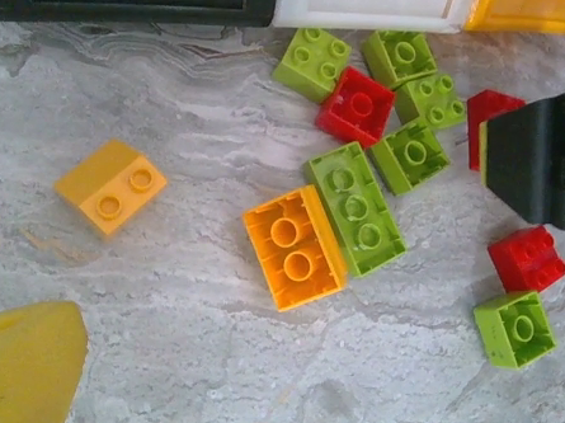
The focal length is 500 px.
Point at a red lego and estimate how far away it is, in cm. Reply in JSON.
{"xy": [526, 257], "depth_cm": 27.9}
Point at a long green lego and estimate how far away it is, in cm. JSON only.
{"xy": [354, 206], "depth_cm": 26.1}
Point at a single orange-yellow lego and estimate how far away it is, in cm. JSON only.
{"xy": [109, 187], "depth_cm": 19.5}
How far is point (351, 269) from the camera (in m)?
0.25
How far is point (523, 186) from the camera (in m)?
0.24
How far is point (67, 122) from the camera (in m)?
0.22
